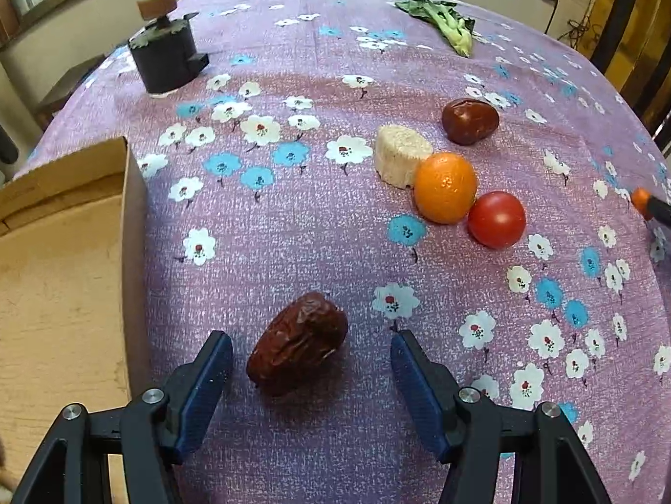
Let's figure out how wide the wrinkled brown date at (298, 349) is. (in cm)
~2.4 cm.
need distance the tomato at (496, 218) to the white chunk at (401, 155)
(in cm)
~5.8 cm.
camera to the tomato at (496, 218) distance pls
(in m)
~0.127 m.
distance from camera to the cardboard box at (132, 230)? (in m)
~0.122 m.
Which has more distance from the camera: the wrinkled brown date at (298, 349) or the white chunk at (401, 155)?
The white chunk.
